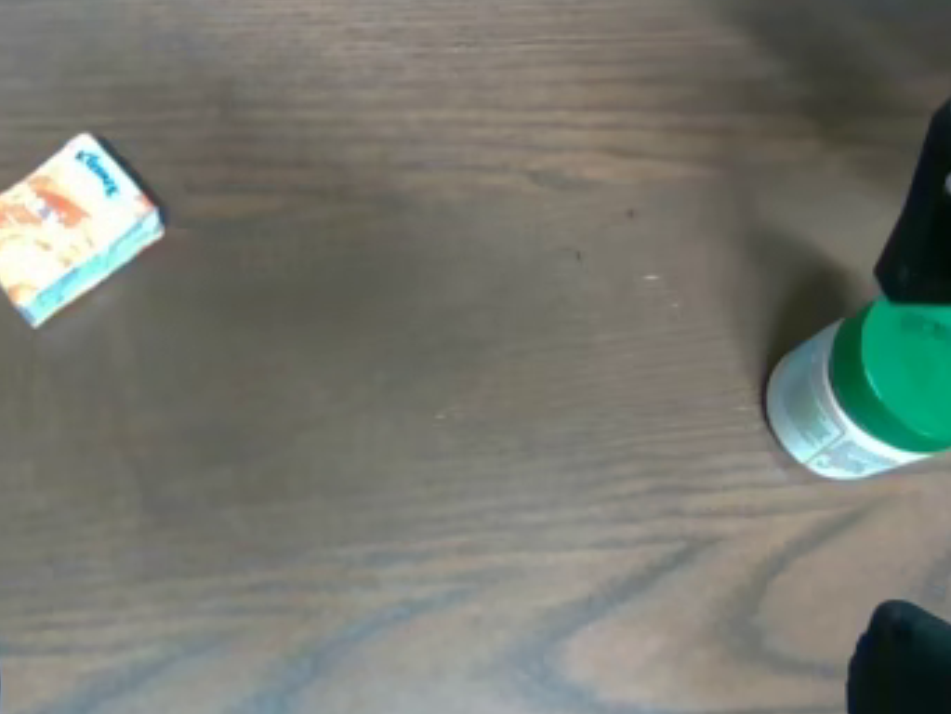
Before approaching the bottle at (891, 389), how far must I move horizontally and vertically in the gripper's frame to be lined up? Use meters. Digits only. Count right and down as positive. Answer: (0.185, 0.103)
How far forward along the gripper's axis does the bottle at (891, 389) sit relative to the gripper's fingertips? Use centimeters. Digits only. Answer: 23.5
